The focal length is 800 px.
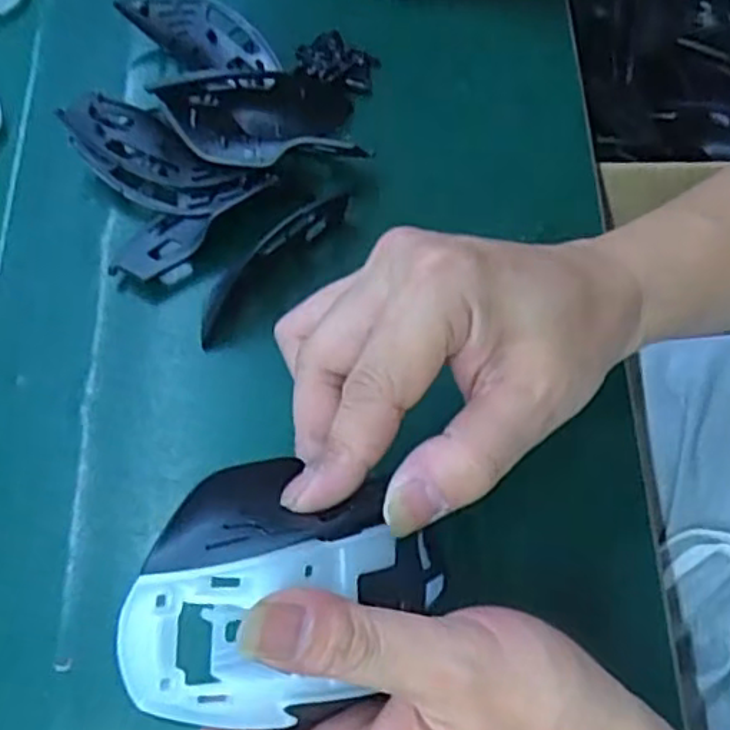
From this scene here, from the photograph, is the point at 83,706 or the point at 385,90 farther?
the point at 385,90

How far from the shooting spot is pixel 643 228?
1.030 ft

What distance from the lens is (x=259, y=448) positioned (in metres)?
0.37

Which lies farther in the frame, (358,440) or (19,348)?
(19,348)

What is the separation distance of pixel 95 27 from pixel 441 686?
42.1cm

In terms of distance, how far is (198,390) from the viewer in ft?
1.23

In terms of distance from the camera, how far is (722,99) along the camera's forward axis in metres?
0.51

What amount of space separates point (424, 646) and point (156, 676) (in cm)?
7.4

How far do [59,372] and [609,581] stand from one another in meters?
0.27

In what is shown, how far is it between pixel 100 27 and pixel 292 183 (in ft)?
0.53

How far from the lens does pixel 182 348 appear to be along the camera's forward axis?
382 mm

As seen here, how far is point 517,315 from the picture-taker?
0.25 metres

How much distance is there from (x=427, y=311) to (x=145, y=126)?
23.0 cm

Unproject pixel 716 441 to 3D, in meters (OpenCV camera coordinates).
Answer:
(0.189, 0.041, 0.418)

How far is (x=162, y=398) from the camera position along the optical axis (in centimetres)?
37.1

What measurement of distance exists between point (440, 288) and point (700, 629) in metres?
0.27

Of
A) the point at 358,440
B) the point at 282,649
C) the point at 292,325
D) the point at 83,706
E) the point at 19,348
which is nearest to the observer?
the point at 282,649

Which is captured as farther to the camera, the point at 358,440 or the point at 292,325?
the point at 292,325

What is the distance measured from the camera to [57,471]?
13.90 inches

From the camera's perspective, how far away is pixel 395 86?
44.5 centimetres

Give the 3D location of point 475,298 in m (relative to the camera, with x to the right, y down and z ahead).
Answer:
(0.034, -0.020, 0.244)

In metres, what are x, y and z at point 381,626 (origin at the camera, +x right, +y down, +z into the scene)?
(0.005, 0.072, 0.217)

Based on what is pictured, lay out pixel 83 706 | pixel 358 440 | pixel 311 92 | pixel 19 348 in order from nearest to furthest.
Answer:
1. pixel 358 440
2. pixel 83 706
3. pixel 19 348
4. pixel 311 92
